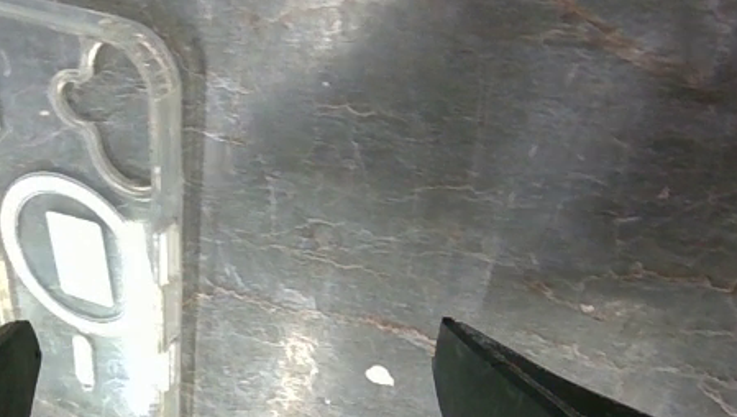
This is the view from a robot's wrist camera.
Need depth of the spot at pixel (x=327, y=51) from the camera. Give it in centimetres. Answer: Around 15.1 centimetres
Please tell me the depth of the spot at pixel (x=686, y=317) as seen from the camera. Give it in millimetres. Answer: Around 153 millimetres
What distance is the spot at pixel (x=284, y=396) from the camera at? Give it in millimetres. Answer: Around 200 millimetres
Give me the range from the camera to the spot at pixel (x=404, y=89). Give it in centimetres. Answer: Around 14.9 centimetres
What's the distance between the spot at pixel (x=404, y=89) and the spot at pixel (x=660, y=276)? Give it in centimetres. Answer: Around 6.3 centimetres
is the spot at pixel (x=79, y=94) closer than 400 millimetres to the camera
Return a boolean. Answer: True
